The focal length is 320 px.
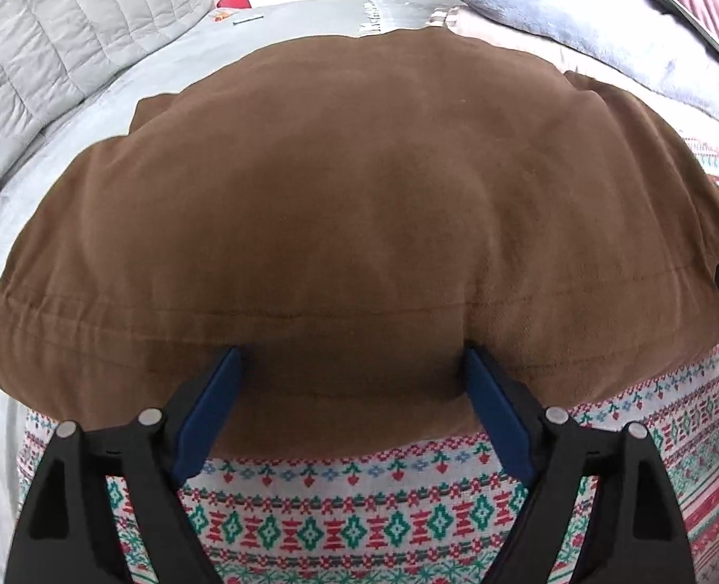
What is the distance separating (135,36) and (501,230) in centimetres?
99.1

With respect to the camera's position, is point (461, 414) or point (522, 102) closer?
point (461, 414)

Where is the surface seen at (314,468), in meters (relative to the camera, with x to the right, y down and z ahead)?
(-0.019, 0.076, 0.123)

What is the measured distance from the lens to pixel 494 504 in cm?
10.8

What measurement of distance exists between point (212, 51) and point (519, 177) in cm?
70.4

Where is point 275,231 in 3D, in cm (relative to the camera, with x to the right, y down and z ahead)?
(-3.8, -2.7, 14.1)

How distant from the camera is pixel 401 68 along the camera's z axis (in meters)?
0.220

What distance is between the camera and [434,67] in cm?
22.1

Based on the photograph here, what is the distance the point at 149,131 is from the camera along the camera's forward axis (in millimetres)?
211

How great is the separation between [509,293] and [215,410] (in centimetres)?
11.6

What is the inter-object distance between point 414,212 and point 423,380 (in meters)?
0.072

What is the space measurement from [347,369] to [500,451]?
0.062m

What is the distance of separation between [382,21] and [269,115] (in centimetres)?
59.2

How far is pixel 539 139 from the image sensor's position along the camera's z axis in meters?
0.170

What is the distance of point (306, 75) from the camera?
8.48 inches

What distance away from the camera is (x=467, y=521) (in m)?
0.105

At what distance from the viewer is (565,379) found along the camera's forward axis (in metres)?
0.110

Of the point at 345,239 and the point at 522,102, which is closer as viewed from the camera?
the point at 345,239

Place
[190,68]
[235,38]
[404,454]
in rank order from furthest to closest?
1. [235,38]
2. [190,68]
3. [404,454]

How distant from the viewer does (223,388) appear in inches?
3.69

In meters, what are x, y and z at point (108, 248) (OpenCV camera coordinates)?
(-0.152, -0.023, 0.150)

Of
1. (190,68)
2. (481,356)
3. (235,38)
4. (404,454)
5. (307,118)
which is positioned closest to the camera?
(481,356)

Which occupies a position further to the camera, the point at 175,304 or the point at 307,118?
the point at 307,118
